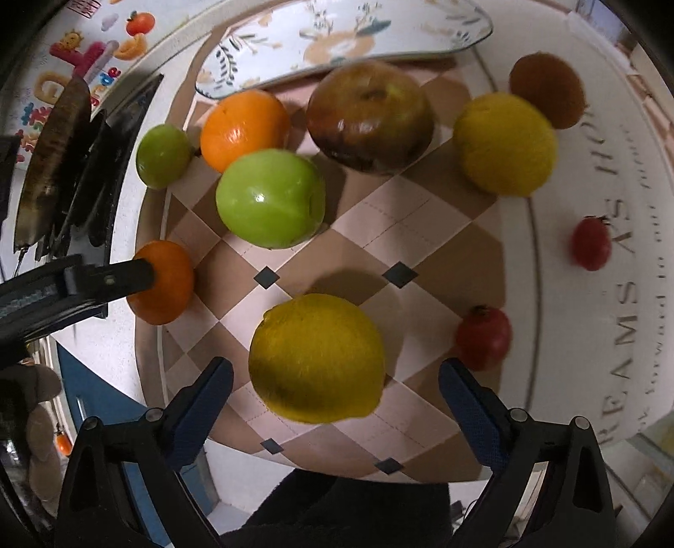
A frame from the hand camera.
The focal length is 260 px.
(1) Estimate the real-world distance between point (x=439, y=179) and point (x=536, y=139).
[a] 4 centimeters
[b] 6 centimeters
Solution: b
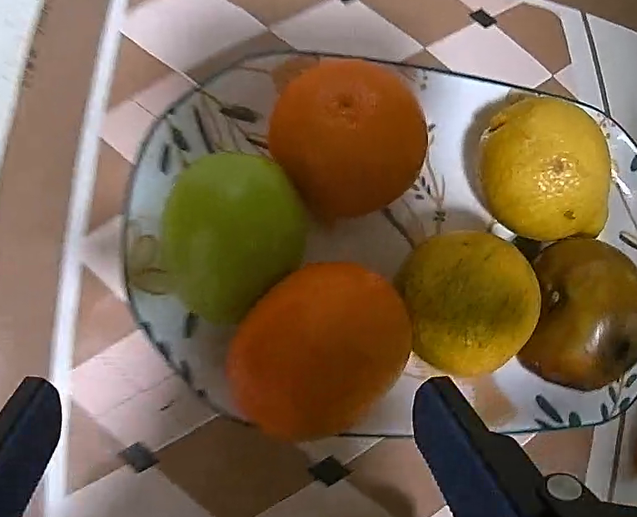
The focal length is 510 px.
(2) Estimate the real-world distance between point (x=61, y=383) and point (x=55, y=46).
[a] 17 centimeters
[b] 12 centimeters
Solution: a
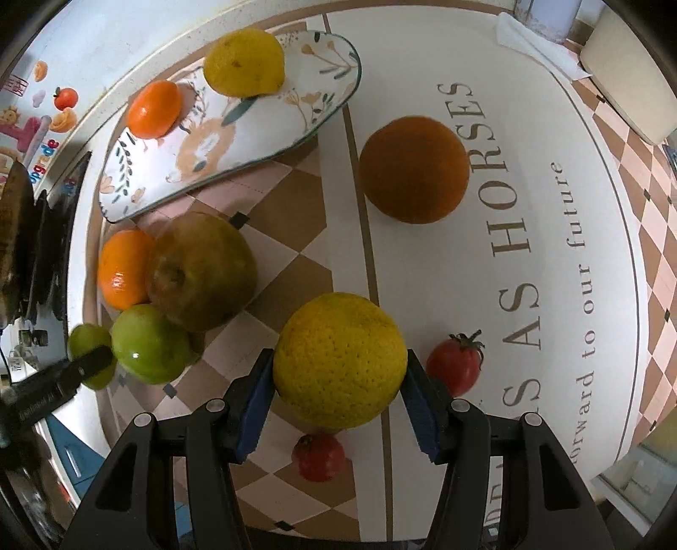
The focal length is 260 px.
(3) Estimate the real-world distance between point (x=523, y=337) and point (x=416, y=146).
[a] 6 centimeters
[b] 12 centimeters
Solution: b
